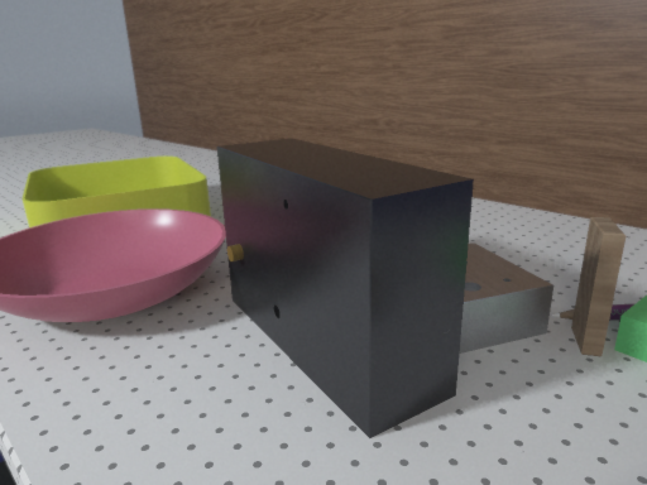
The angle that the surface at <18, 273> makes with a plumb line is 49 degrees.
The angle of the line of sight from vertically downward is 70 degrees.
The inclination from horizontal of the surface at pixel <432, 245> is 90 degrees.
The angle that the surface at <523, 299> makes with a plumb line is 0 degrees.
